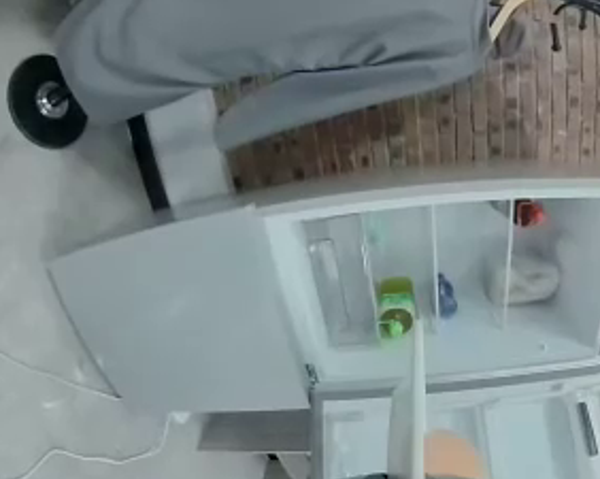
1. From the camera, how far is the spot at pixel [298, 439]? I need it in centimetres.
approximately 112.1 cm
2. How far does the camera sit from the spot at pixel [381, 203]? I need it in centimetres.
approximately 62.9 cm
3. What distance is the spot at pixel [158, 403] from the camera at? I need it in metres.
approximately 0.888 m
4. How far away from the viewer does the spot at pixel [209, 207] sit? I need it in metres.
approximately 0.809 m
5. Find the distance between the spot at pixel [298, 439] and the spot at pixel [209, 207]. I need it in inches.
approximately 36.1 in
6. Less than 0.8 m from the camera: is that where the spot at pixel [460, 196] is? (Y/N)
Y
